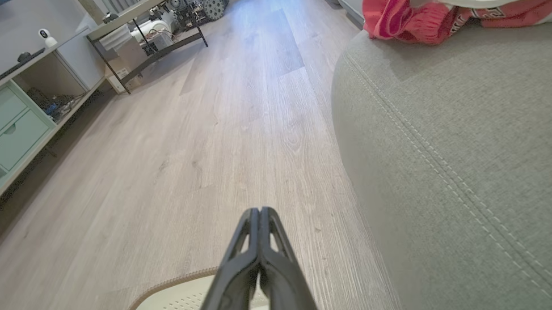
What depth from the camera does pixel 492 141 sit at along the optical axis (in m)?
0.211

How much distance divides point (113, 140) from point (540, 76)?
69.09 inches

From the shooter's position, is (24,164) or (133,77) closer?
(24,164)

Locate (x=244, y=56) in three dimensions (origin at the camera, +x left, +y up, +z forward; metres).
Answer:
(0.195, 0.594, 1.749)

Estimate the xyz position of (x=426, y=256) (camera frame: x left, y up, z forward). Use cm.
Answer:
(-11.4, -7.8, 21.7)

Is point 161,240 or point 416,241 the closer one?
point 416,241

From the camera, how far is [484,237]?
0.603 feet

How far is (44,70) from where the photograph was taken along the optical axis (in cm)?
187.7

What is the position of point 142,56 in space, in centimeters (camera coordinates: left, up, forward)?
(109.9, 80.8, 230.6)

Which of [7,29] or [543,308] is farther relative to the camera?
[7,29]

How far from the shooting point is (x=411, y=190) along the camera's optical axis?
238 millimetres

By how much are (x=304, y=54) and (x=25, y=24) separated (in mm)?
2217

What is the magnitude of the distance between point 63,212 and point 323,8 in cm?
180.8

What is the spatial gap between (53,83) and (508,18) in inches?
97.86

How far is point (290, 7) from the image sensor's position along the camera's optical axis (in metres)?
2.151

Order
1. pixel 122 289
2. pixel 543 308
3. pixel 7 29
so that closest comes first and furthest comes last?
pixel 543 308
pixel 122 289
pixel 7 29

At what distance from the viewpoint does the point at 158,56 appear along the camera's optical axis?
230.0 centimetres

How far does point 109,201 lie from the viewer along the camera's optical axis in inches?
42.74

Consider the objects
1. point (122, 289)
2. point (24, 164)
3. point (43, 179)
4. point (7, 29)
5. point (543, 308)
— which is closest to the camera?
point (543, 308)

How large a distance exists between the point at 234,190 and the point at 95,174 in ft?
2.988

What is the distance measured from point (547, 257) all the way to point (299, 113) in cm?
90.4

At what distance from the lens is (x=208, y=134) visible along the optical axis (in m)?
1.188

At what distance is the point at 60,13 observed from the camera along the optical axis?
241.4cm
